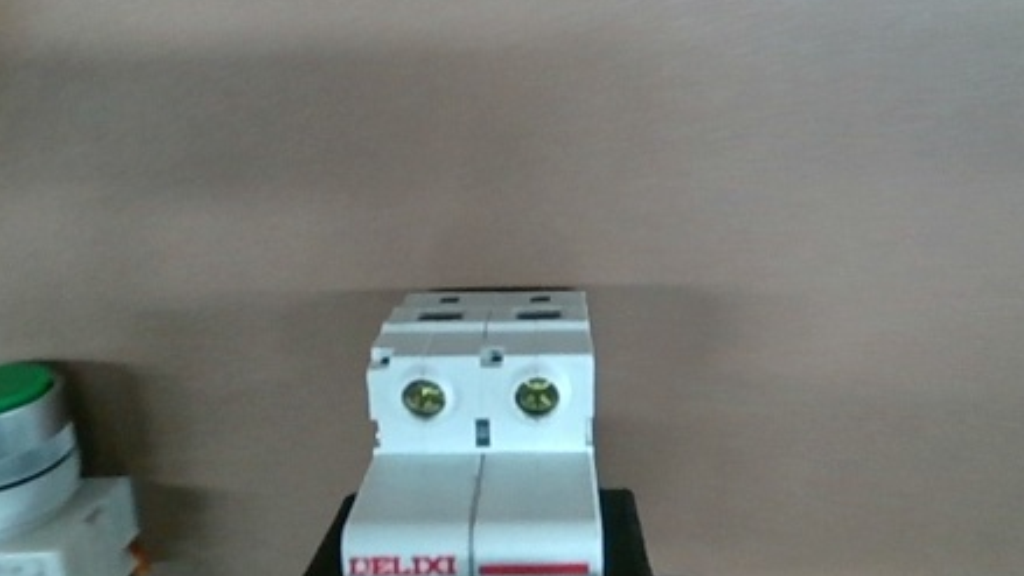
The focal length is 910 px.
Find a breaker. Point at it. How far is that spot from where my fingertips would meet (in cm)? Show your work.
Where the fingertips would meet: pixel (487, 539), depth ≈ 16.4 cm
Breaker: pixel (477, 528), depth ≈ 12.7 cm
Ahead = object depth - fingertip depth = 12.7 - 16.4 = -3.7 cm
Right of the fingertips ≈ 0.1 cm
Down from the fingertips ≈ -1.5 cm
Total distance = √(ahead² + right² + down²) = √((-3.7)² + 0.1² + (-1.5)²) = 4.0 cm
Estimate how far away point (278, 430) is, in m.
0.196
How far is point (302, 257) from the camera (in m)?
0.187
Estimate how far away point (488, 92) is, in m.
0.179
